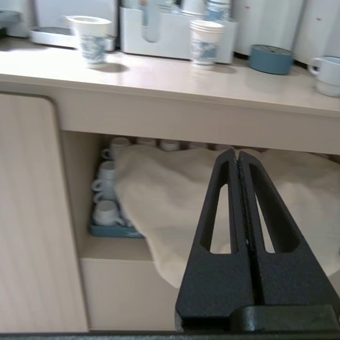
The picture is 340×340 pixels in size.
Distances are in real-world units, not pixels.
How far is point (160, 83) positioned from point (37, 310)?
78.9cm

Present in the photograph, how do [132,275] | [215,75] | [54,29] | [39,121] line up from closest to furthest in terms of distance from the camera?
[39,121], [215,75], [54,29], [132,275]

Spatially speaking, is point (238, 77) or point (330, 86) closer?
point (330, 86)

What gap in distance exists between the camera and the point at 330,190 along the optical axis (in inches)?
35.02

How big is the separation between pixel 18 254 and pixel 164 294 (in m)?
0.416

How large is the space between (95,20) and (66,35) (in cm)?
14.4

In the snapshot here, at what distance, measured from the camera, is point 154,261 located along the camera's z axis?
876 millimetres

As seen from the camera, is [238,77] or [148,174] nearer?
[238,77]

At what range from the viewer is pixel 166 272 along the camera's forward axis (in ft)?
2.860

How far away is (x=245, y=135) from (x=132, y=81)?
255 mm

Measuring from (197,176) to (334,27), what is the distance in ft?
1.820

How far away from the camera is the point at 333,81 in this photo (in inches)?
25.62

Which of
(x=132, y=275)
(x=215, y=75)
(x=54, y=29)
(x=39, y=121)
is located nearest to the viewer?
(x=39, y=121)

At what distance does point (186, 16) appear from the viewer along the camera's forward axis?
2.450ft

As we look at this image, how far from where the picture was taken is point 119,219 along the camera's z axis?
3.050 ft

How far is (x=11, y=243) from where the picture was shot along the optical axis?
82.5cm

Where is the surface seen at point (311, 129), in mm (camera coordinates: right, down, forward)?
(302, -88, 628)

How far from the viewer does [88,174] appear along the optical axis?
0.895 meters

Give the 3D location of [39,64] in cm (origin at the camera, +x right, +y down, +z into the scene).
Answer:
(-26.0, -21.5, 66.7)

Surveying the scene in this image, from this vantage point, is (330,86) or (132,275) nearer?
(330,86)

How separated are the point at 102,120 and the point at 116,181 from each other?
0.985 ft

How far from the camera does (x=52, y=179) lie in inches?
27.99

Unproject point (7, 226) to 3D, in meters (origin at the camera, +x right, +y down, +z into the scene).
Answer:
(-0.384, 0.136, 0.794)
